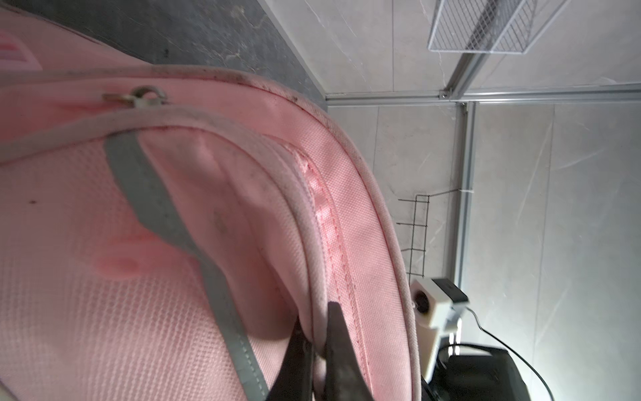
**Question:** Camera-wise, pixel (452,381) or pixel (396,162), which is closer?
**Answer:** pixel (452,381)

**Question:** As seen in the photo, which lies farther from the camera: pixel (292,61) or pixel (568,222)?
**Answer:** pixel (568,222)

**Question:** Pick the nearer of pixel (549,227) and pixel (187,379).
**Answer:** pixel (187,379)

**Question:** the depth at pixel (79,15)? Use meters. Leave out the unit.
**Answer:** 0.182

